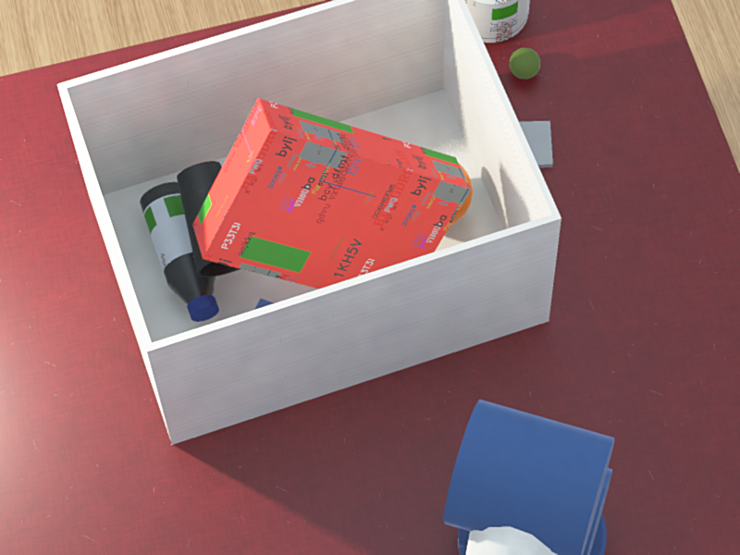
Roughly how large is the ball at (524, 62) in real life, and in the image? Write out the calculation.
Physical span ≈ 3.1 cm
Edge pixels: (524, 48), (524, 78)
Apparent span = 78 - 48 = 30 px
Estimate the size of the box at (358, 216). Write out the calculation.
Physical span ≈ 22.9 cm
Edge pixels: (218, 174), (439, 241)
Apparent span = √((439 - 218)² + (241 - 174)²) = 231 px
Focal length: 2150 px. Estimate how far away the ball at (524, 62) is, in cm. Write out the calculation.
Distance = focal length · physical span / apparent span = 2150 · 3.1 / 30 = 222.2 cm
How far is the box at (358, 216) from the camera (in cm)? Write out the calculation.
Distance = focal length · physical span / apparent span = 2150 · 22.9 / 231 = 213.1 cm
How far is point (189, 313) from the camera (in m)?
2.16
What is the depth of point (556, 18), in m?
2.35
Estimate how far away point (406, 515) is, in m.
2.09
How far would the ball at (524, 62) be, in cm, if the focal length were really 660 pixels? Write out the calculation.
Distance = focal length · physical span / apparent span = 660 · 3.1 / 30 = 68.2 cm
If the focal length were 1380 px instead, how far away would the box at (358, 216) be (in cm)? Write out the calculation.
Distance = focal length · physical span / apparent span = 1380 · 22.9 / 231 = 136.8 cm
